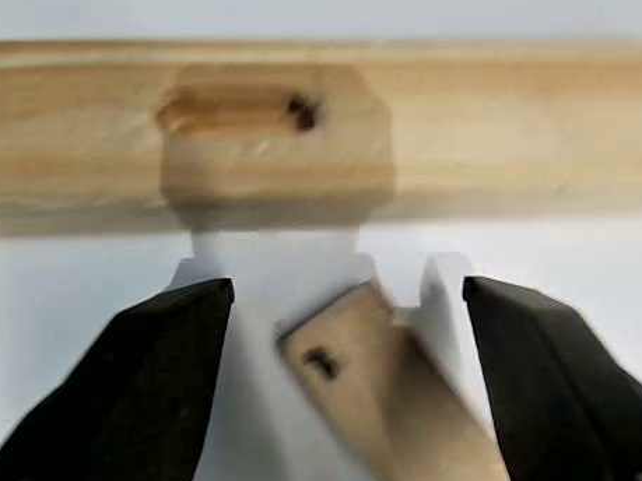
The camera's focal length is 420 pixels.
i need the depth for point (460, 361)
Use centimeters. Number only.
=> 10.4
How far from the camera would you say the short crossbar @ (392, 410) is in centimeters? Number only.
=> 9.6
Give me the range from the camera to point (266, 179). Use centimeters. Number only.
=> 9.4
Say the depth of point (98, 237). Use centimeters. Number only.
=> 11.1
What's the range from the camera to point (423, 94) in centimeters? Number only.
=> 9.8
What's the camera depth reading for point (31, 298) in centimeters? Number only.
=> 10.5
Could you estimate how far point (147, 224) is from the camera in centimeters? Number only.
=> 10.7
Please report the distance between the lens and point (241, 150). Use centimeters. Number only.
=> 9.4
